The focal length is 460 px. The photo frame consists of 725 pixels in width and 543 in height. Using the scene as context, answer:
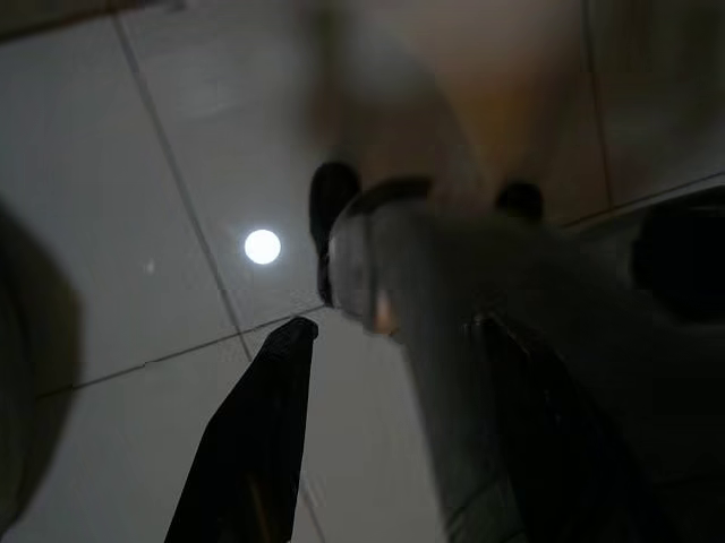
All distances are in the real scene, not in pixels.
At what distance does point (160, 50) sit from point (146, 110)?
0.070m

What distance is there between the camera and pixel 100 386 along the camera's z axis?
612 millimetres

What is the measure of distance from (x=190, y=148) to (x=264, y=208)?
0.114 metres

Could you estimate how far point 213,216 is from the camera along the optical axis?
0.590 m

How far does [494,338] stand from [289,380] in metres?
0.043

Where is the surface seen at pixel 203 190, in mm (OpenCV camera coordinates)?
(-207, -97, 579)

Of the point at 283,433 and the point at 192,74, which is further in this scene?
the point at 192,74

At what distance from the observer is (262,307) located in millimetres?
629

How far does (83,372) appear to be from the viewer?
0.605 m

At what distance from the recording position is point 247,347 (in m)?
0.645

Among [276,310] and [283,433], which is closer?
[283,433]

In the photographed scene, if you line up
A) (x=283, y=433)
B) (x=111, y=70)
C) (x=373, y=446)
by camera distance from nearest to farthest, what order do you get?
(x=283, y=433) < (x=111, y=70) < (x=373, y=446)

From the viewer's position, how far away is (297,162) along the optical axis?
0.590 m

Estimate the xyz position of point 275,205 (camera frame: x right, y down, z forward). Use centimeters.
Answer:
(-11.9, -8.1, 60.0)

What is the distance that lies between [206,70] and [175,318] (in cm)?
31.8

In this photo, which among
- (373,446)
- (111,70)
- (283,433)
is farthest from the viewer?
(373,446)

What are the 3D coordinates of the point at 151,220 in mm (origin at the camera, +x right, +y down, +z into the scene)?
(-272, -59, 576)

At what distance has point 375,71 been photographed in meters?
0.576

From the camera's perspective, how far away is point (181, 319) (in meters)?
0.614

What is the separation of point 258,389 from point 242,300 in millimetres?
564

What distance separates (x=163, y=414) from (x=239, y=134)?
1.310ft

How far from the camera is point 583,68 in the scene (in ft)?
2.071
